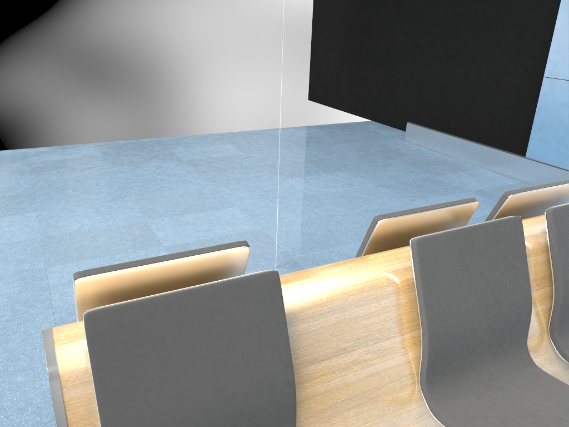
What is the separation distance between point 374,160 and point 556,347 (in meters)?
3.87

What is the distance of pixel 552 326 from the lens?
188 cm

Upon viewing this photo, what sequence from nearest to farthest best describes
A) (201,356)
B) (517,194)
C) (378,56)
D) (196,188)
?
(201,356) < (517,194) < (196,188) < (378,56)

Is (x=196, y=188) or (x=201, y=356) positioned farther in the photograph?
(x=196, y=188)

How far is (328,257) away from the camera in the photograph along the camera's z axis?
3336 mm

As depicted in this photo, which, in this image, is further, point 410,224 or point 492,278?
point 410,224

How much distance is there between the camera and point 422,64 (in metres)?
6.56

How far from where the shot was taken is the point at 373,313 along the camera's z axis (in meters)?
1.53

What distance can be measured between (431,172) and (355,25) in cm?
352

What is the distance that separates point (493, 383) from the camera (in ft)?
5.49

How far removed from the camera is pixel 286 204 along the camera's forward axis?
4.22m

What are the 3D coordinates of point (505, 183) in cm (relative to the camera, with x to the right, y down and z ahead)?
(224, -30, 498)

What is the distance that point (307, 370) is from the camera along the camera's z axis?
1.43m

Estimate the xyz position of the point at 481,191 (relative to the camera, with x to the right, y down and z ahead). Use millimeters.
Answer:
(1889, -211, 4726)

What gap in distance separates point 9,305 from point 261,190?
2.37 m

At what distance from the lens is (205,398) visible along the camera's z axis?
121cm

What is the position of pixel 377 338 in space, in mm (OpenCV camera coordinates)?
(288, 389, 1536)

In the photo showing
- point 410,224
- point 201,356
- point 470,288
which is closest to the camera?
point 201,356

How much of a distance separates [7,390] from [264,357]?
1439 mm

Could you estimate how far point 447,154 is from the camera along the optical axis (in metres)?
5.92

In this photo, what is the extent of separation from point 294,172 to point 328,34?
4.27 meters

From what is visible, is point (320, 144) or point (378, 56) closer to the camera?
point (320, 144)

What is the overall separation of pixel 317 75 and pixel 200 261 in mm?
7962
